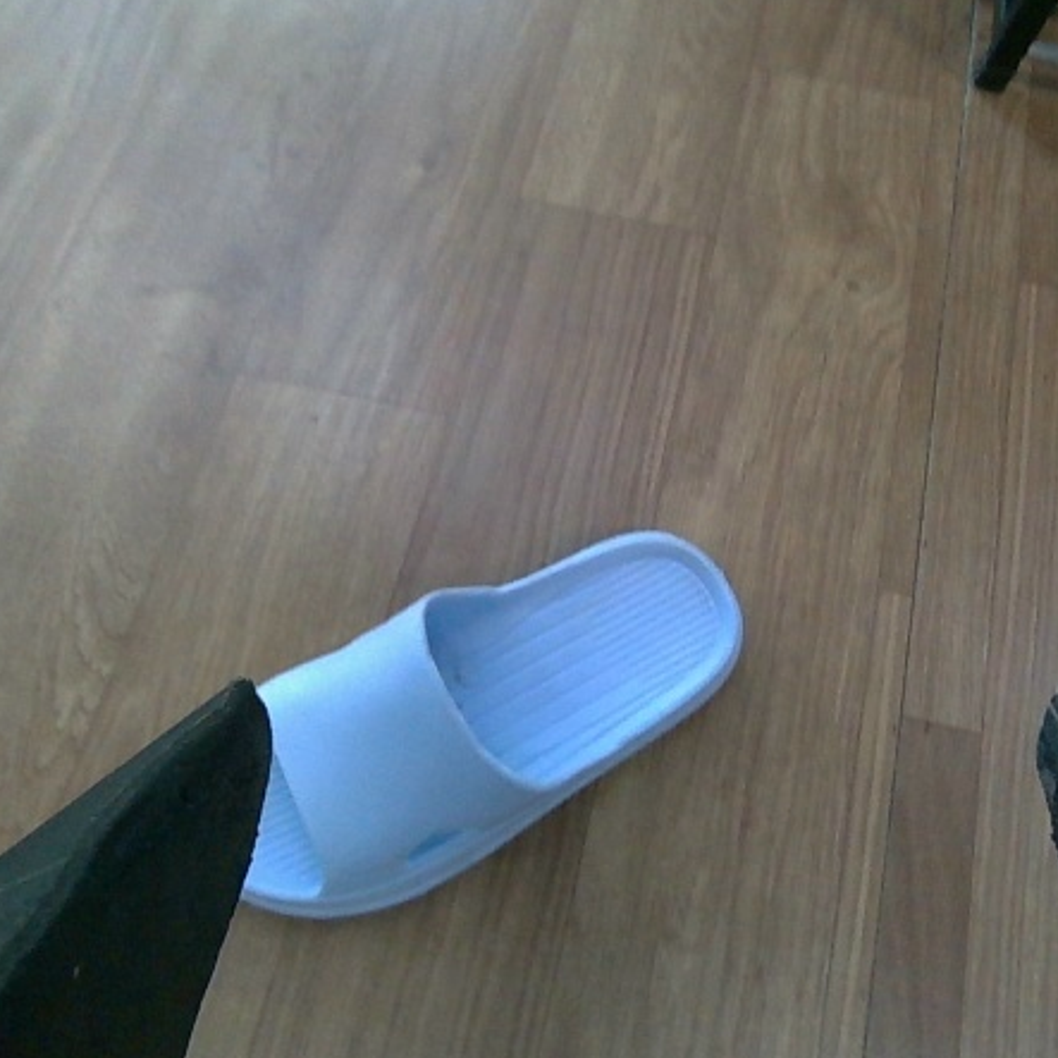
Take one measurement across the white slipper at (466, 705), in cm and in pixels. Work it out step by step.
True size ≈ 10.1 cm
Edge pixels: (413, 604), (530, 824)
Size in the image = √((530 − 413)² + (824 − 604)²) = 249 px
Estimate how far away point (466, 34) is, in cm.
57.1
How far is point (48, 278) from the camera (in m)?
0.50
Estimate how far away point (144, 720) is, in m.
0.41
